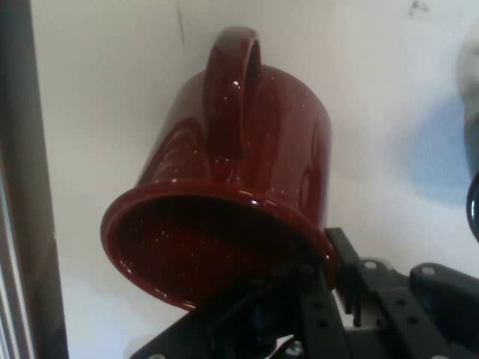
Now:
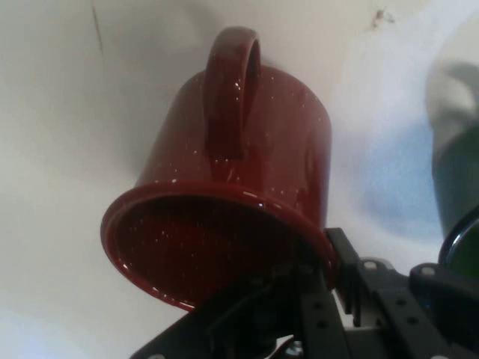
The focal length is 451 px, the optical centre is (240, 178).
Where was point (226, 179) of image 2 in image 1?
moved
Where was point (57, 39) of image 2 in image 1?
[147, 34]
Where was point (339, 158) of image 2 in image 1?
[381, 130]
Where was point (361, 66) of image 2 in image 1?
[401, 48]
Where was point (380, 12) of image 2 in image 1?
[416, 2]
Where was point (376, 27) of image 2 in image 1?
[412, 15]
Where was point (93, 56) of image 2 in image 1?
[175, 48]
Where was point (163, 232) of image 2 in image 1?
moved
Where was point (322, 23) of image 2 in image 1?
[367, 13]
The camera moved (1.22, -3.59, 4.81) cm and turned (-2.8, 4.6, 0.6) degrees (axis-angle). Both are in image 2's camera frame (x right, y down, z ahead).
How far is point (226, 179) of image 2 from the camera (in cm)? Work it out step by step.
Same point in image 1: it moved, so can't triangulate
Estimated depth ~ 14.0 cm
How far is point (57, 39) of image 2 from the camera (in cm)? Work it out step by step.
Same point in image 1: (147, 34)
Lens distortion: small
With the camera's turn undone = (147, 34) rotated by (2.8, -4.6, -0.6) degrees = (105, 7)
Shift in x = 105 - 57 = 48 px
Pixels from centre = 105 - 240 = -135 px
Depth = (focal length * move right - pixels from centre * move ahead) / shift = (451 * 1.22 - (-135) * 4.81) / 48 = (550.22 - (-649.35)) / 48 = 1199.57 / 48 = 25.0 cm
